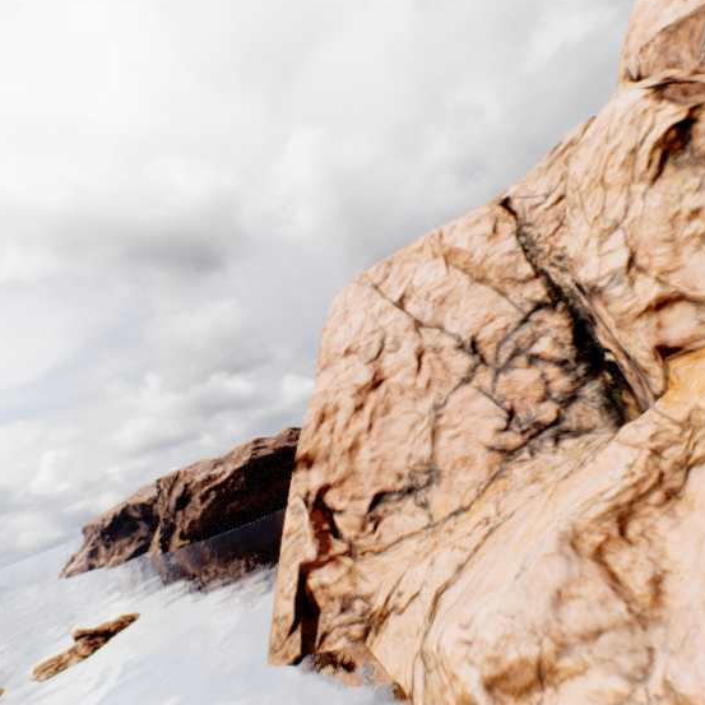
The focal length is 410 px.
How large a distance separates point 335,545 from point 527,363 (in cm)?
2043

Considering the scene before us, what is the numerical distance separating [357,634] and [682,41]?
47154 millimetres

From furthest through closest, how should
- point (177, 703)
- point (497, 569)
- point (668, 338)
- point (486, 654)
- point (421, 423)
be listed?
point (421, 423), point (177, 703), point (668, 338), point (497, 569), point (486, 654)

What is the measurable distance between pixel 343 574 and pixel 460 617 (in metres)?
15.7

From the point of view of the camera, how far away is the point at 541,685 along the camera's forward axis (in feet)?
36.0

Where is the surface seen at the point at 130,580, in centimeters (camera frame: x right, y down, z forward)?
(-3859, 3963, 7051)

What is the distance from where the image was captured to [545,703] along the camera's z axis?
1063 centimetres

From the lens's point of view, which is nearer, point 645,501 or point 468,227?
point 645,501

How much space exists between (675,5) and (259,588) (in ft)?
209

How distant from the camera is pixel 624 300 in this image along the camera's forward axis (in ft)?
62.7

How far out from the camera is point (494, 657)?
40.9ft

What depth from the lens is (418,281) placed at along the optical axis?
4062 cm

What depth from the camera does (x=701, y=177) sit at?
17012 millimetres

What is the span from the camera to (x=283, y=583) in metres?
29.5

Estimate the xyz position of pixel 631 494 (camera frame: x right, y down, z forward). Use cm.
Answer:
(917, 464, 1369)

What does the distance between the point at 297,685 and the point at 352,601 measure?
5374mm

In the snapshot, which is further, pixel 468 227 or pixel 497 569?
pixel 468 227

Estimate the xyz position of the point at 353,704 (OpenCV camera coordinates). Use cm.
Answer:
(5, 1671, 1959)

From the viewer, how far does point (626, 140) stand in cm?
1998

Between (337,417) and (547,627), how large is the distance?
28.5m

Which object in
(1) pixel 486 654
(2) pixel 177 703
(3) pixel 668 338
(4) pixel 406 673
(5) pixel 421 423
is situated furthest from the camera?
(5) pixel 421 423

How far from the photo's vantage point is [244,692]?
78.4 ft

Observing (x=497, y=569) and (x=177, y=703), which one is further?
(x=177, y=703)
